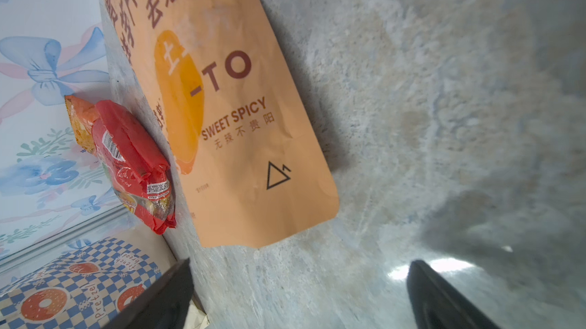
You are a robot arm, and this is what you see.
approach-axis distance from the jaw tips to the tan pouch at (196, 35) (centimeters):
5.9
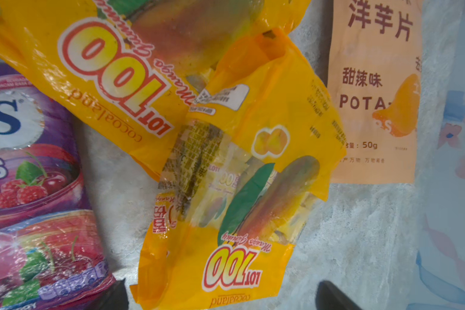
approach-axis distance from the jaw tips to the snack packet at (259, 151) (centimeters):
3.3
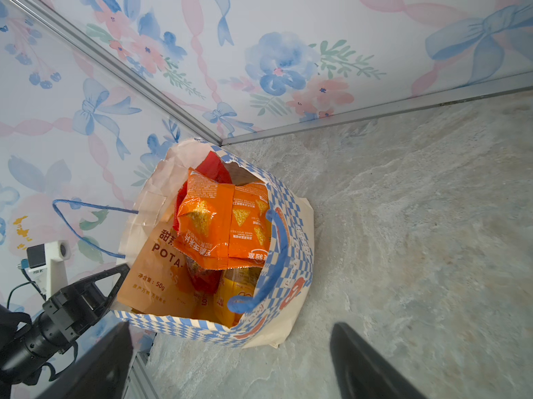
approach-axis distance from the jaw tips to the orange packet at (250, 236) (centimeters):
16.5
